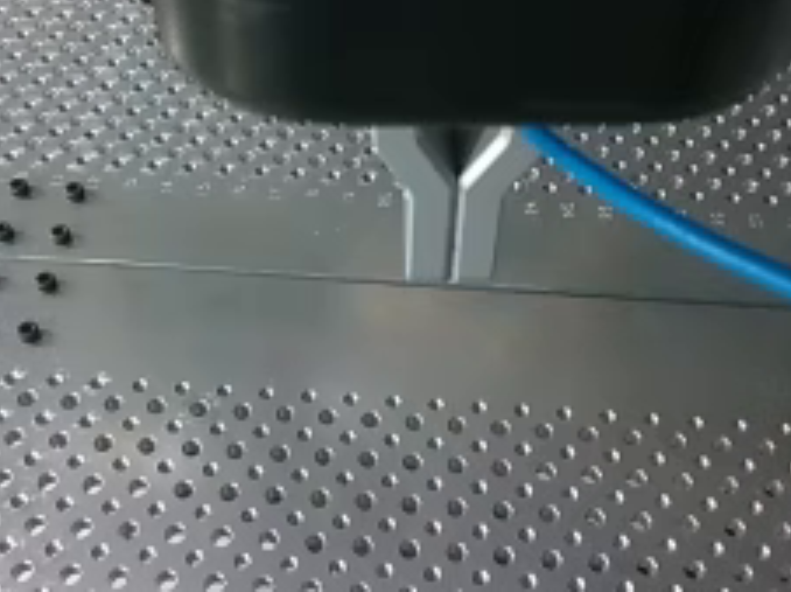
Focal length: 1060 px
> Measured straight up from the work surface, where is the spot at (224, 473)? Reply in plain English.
The spot at (224, 473) is 0 millimeters above the work surface.
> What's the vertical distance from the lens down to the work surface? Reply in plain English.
The camera is 439 millimeters above the work surface.
